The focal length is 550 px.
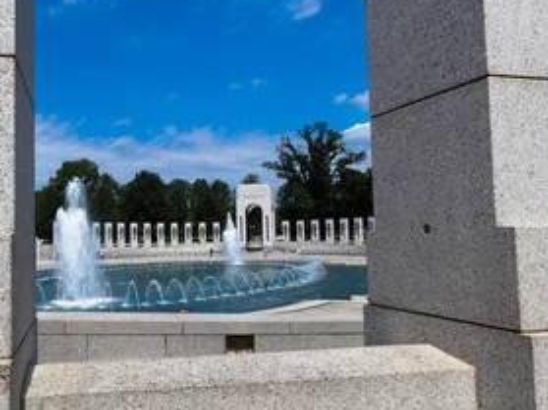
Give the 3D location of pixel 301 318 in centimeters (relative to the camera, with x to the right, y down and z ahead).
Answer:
(29, 148, 739)

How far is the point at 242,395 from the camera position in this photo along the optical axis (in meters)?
2.73

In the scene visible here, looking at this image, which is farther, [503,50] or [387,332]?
[387,332]

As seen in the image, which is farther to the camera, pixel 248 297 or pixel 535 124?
pixel 248 297

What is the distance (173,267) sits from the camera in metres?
30.1

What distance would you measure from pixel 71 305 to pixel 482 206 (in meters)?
14.0

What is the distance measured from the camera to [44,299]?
16.6 meters

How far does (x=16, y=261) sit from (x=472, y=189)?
2.45 meters

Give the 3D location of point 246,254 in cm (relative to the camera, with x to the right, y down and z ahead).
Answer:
(-240, 387, 4363)

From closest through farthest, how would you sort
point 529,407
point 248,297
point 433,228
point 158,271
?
point 529,407 → point 433,228 → point 248,297 → point 158,271

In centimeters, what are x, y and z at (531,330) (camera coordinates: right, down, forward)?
(121, 62, 306)

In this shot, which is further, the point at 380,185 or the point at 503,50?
the point at 380,185

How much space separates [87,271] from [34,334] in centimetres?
2223

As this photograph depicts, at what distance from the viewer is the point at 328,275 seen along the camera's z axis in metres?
26.6

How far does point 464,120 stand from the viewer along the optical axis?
135 inches

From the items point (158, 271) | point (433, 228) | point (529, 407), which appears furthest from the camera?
point (158, 271)

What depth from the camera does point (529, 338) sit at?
3022 millimetres

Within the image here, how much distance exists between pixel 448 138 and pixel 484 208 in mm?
500

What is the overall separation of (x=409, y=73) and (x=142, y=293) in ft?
52.0

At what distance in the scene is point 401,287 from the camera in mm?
3920

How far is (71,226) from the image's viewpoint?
2886 centimetres

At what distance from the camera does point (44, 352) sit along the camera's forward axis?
663cm

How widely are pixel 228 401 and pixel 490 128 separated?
6.45ft
